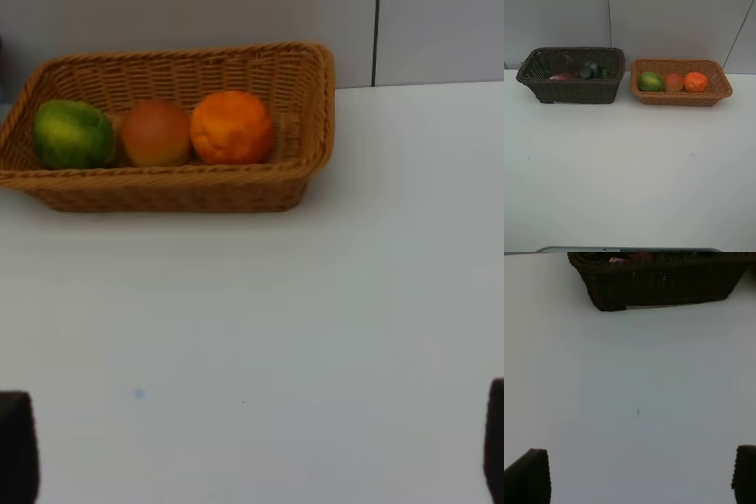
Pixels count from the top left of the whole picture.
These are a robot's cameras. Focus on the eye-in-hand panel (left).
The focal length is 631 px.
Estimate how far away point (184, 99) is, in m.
0.656
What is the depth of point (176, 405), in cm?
42.9
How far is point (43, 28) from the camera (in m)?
0.663
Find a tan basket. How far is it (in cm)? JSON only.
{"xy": [167, 189], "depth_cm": 52.0}
